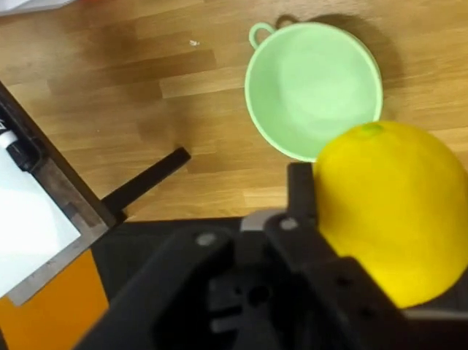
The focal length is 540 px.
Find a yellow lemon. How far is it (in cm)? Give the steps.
Location: (394, 191)
Edges: (328, 144), (467, 264)
Span in pixels = sqrt((467 - 328)**2 + (264 - 144)**2) = 184 px
Physical span ~ 5.5 cm
Distance from the camera = focal length * physical span / span in pixels = 540 * 5.5 / 184 = 16.1 cm
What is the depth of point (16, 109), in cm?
54.6
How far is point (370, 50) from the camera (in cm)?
60.0
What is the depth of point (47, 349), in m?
2.269
